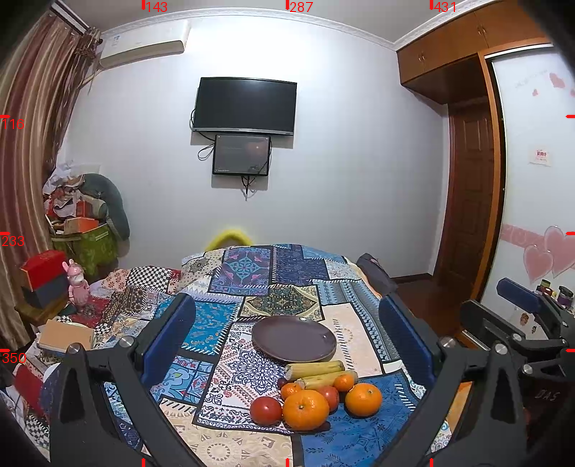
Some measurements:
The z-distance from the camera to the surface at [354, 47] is 4.7 feet.
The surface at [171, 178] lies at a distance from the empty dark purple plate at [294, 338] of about 4.7 feet.
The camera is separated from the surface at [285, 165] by 5.2 feet.
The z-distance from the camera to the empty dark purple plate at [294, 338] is 1.5 feet.
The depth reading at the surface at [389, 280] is 5.5 feet.
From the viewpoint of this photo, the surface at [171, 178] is 4.7 feet away.
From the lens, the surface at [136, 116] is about 4.1 feet away.
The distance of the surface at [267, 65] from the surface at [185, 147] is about 3.0 feet.
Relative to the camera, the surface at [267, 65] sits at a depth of 4.5 feet.
